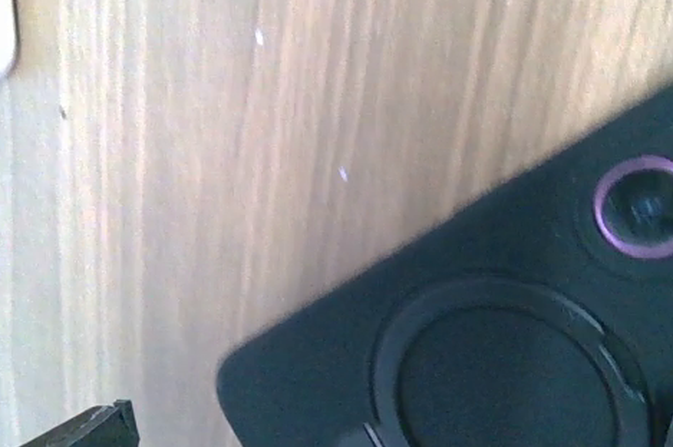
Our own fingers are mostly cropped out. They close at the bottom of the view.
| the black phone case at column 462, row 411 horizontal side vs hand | right |
